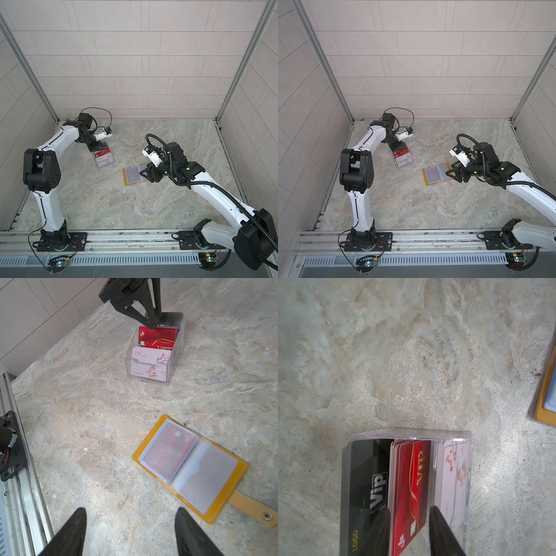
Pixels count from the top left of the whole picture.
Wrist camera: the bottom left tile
the card holder seen at (249, 505) left-right offset from the jaws (millimetres; positive means right): +175
the card holder seen at (249, 505) offset from the gripper tips along pointing direction (millimetres): 86
